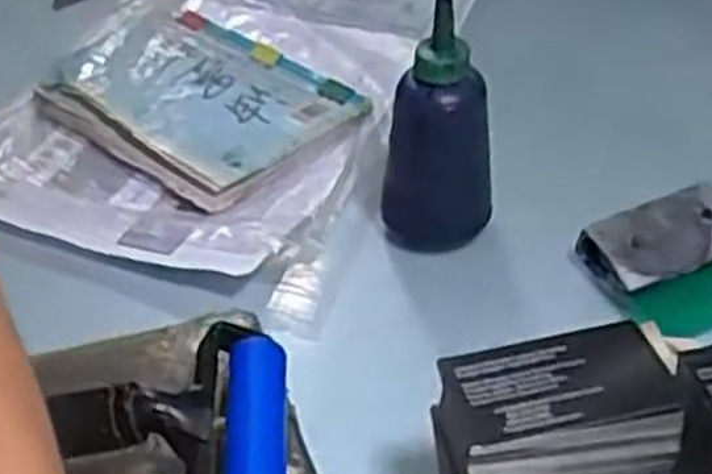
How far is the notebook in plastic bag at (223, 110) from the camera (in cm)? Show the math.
Opposite edges: (36, 91), (370, 108)
True size: about 24.2 cm
Size in pixels = sqrt((370 - 36)^2 + (108 - 91)^2) = 334 px
Focal length: about 1050 px
Distance from the camera = focal length * true size / size in pixels = 1050 * 24.2 / 334 = 76.1 cm
